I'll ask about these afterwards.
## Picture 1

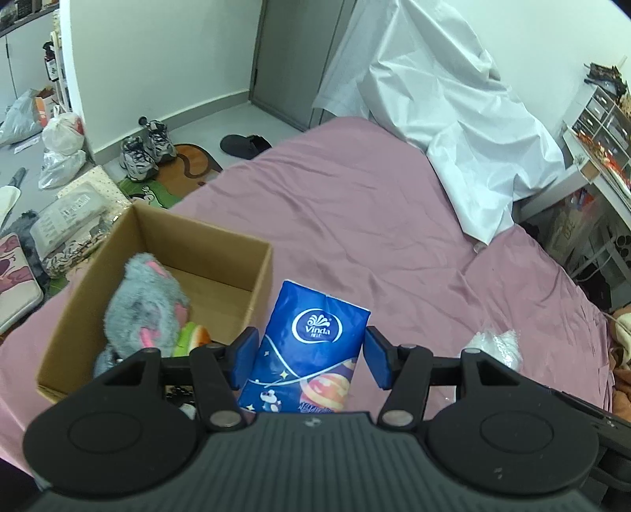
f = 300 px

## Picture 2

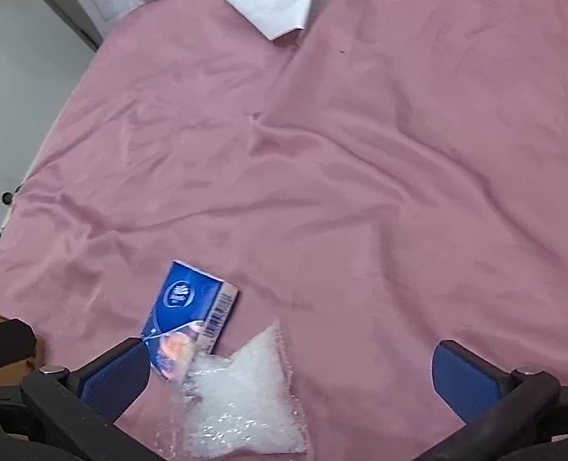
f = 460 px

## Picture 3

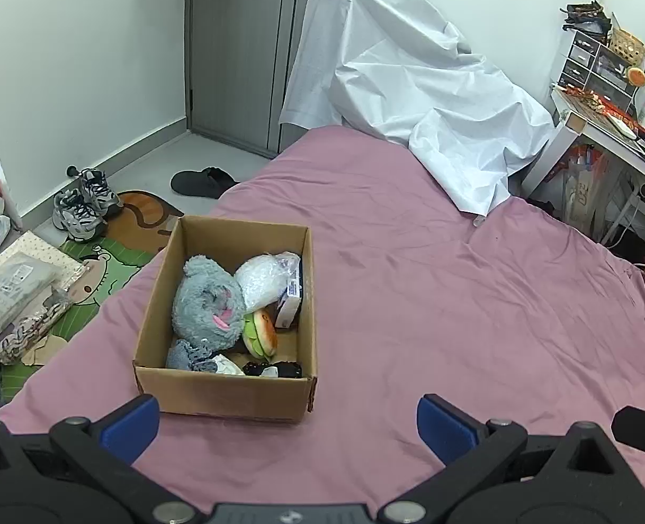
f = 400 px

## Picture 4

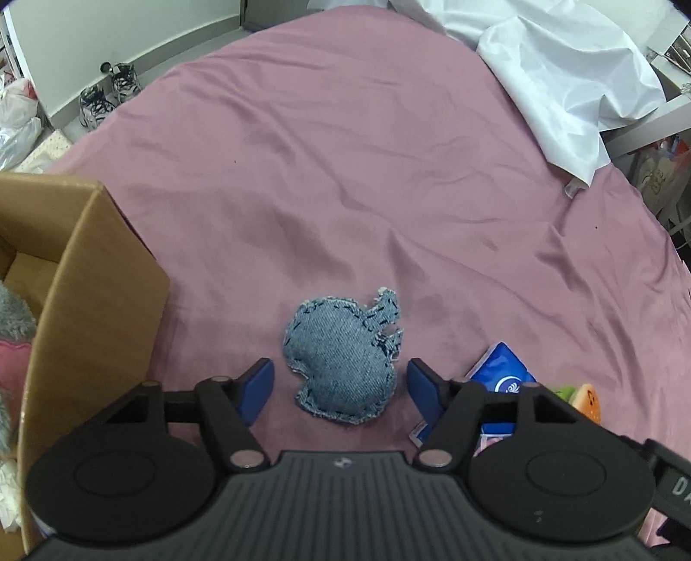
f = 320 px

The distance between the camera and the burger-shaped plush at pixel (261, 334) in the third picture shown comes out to 15.7 inches.
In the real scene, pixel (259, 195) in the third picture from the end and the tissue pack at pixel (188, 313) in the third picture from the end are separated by 3.8 inches, point to point.
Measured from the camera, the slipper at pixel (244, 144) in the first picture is 44.7 inches away.
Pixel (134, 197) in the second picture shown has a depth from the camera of 15.3 inches.
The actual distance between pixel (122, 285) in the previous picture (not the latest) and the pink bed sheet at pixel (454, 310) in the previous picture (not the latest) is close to 36.0 inches.
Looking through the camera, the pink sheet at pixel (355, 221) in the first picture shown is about 16.6 inches away.
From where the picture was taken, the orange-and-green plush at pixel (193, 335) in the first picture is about 9.7 inches away.
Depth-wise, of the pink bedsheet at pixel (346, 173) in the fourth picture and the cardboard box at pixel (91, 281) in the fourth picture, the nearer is the cardboard box.
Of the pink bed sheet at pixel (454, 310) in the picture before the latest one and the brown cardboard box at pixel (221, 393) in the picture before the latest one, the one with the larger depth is the pink bed sheet.
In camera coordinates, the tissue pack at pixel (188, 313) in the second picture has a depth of 10.7 inches.
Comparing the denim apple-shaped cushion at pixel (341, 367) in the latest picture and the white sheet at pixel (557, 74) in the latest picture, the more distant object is the white sheet.
